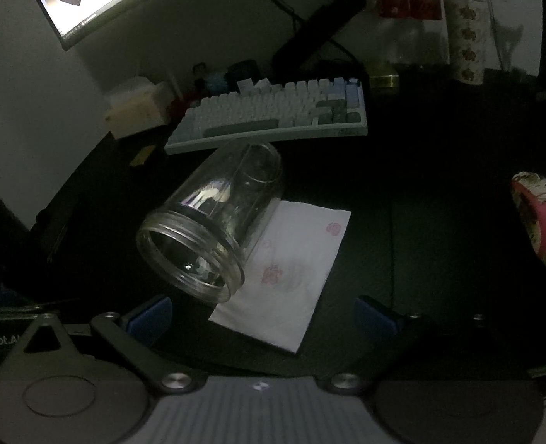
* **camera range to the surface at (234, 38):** 0.54 metres.
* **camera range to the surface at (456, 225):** 0.24 metres.
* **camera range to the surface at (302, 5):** 0.46 metres.
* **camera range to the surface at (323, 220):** 0.28 metres.
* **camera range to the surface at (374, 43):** 0.49 metres.
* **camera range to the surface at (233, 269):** 0.21 metres.
